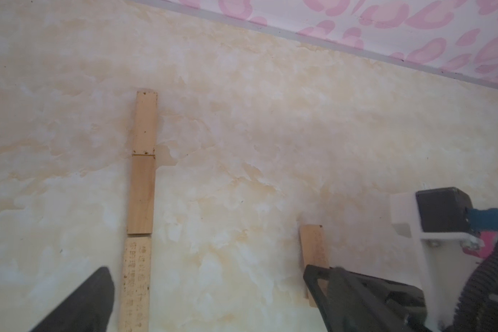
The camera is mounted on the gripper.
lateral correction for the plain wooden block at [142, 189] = Left
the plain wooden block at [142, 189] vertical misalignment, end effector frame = Down by 2.6in
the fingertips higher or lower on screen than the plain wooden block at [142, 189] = Lower
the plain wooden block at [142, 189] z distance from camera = 9.9in
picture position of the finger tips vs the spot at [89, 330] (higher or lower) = Higher
